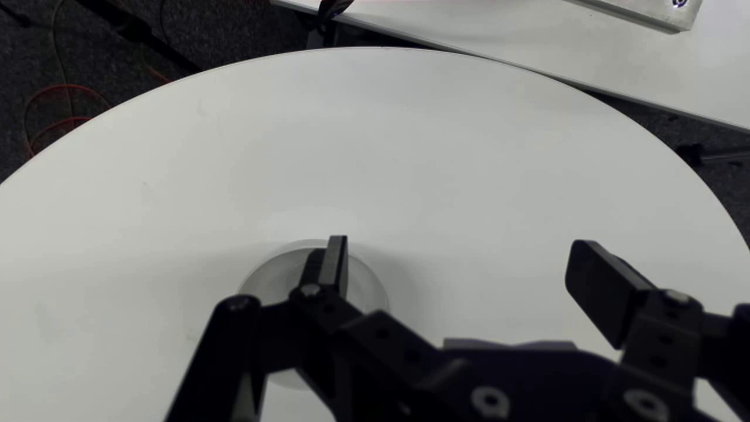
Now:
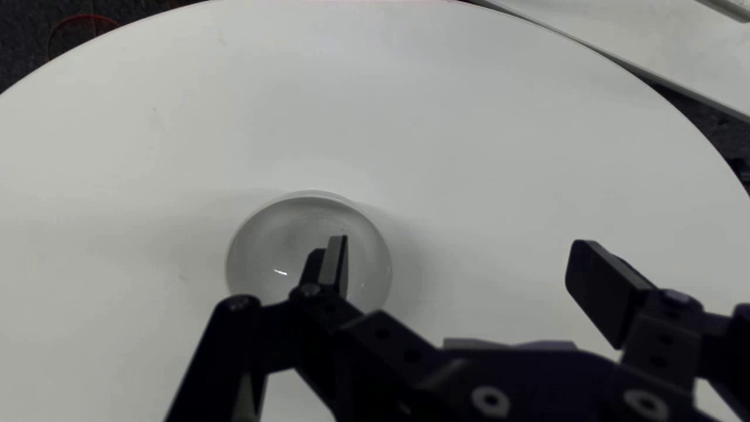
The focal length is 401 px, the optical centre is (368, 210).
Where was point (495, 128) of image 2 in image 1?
[466, 156]
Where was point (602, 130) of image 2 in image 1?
[563, 145]
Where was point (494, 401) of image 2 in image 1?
on the gripper
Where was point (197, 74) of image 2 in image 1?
[183, 146]
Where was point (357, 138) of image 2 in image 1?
[340, 183]
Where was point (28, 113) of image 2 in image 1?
[25, 204]
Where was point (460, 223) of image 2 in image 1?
[447, 247]
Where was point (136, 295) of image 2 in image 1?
[147, 361]
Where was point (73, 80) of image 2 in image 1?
[65, 167]
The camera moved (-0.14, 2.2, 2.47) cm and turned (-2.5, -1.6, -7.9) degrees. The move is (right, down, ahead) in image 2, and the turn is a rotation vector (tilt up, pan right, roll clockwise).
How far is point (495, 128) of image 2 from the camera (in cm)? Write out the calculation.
In image 1: (466, 156)
Lens distortion: small
Corrected for the turn = (466, 156) rotated by (2.5, 1.6, 7.9) degrees = (486, 153)
Parallax in y = 153 - 128 = 25 px
Pixels from centre = 153 - 210 = -57 px
Depth = (focal length × move down - pixels from centre × move ahead) / parallax = (401 × 2.2 - (-57) × 2.47) / 25 = (882.2 - (-140.79)) / 25 = 1022.99 / 25 = 40.9 cm
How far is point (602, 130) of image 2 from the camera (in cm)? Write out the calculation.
In image 1: (563, 145)
Lens distortion: small
Corrected for the turn = (563, 145) rotated by (2.5, 1.6, 7.9) degrees = (587, 155)
Parallax in y = 155 - 130 = 25 px
Pixels from centre = 155 - 210 = -55 px
Depth = (focal length × move down - pixels from centre × move ahead) / parallax = (401 × 2.2 - (-55) × 2.47) / 25 = (882.2 - (-135.85)) / 25 = 1018.05 / 25 = 40.7 cm
